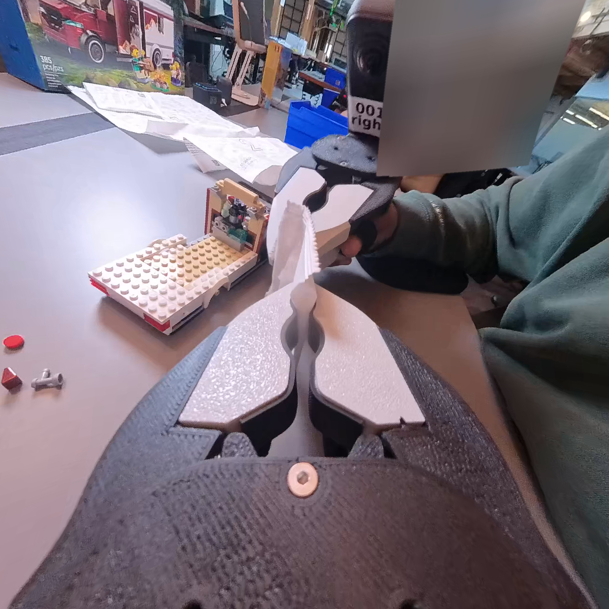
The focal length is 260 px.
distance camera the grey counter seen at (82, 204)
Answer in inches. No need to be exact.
approx. 10 in
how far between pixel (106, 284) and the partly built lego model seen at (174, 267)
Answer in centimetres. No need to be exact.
approx. 5 cm
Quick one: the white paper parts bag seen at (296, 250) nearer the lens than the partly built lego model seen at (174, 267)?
yes
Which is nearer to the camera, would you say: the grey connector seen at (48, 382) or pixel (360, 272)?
the grey connector seen at (48, 382)
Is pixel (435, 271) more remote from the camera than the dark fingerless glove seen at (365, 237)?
yes
